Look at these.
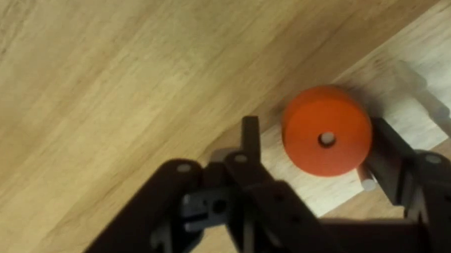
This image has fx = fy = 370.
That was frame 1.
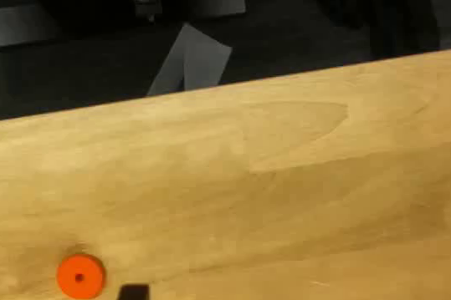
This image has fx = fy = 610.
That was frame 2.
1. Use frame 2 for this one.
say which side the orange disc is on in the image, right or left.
left
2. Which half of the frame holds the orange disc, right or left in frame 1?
right
